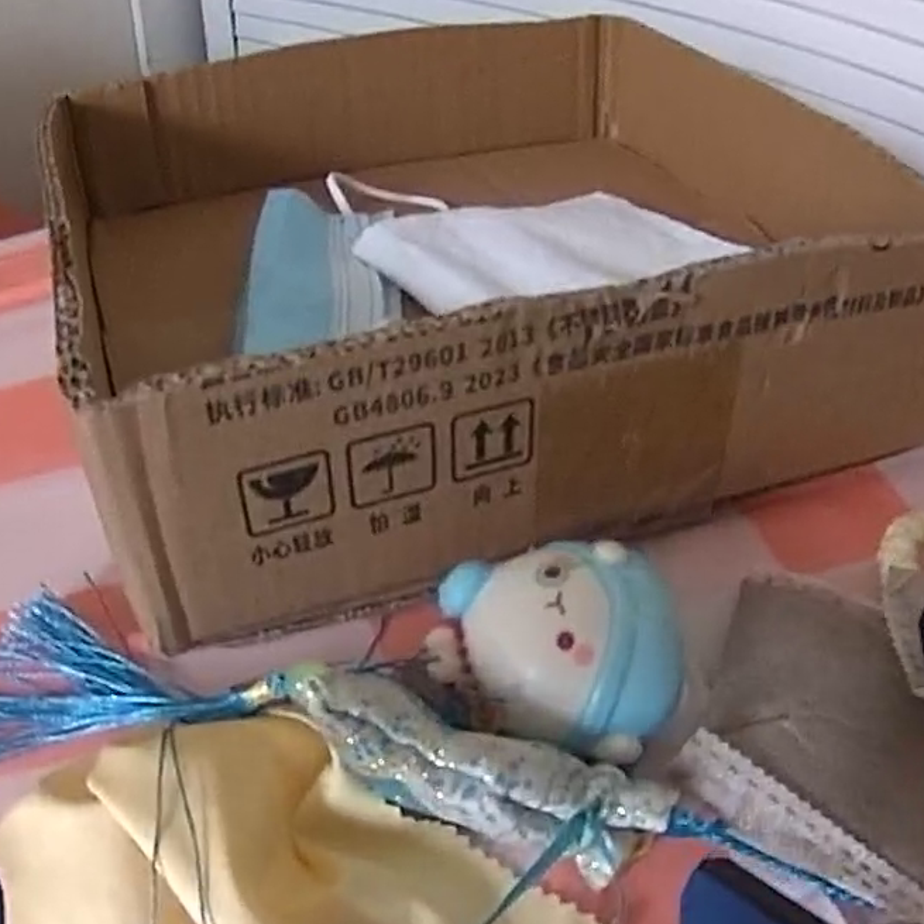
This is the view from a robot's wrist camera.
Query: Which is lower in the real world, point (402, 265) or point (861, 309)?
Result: point (402, 265)
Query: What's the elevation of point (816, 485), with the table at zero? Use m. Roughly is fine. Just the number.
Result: 0.00
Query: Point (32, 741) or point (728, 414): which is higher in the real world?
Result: point (728, 414)
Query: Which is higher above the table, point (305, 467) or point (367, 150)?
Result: point (305, 467)
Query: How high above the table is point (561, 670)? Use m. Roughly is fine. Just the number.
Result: 0.03
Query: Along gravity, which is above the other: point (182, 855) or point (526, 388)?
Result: point (526, 388)
